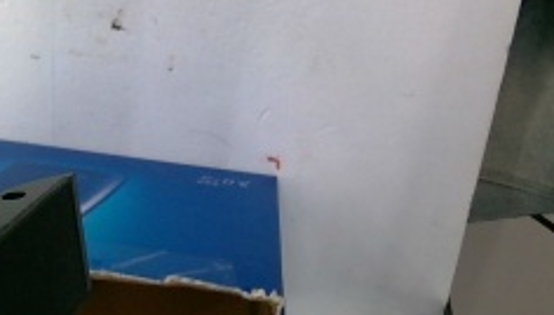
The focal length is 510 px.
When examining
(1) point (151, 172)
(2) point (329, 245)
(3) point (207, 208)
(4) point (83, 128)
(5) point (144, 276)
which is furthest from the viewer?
(2) point (329, 245)

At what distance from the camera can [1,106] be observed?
339 mm

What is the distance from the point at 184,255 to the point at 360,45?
0.191 metres

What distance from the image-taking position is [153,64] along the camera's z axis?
0.336 m

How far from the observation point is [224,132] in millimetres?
347

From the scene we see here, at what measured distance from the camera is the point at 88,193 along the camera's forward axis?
10.67 inches

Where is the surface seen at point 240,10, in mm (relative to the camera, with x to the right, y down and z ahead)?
(-23, -94, 330)

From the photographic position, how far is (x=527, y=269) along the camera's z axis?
1.077m

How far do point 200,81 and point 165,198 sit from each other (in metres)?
0.094

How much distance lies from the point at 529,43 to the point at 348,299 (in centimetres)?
27.0

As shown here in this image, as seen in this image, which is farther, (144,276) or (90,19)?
(90,19)

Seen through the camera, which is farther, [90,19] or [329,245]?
[329,245]

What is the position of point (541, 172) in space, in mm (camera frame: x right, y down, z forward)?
(230, 14, 439)

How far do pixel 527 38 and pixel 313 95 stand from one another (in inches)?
8.82

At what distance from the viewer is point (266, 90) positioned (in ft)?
1.122

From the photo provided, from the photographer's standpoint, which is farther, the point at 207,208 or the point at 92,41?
the point at 92,41

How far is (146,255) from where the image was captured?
212mm

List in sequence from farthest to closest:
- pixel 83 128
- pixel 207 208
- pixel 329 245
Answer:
pixel 329 245, pixel 83 128, pixel 207 208

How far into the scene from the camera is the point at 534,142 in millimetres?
435

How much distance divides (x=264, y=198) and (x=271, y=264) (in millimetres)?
87

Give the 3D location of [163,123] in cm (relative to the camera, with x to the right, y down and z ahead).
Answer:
(-7.7, -2.3, 34.5)

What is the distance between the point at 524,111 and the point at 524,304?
824 millimetres

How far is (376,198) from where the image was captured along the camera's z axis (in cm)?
36.2
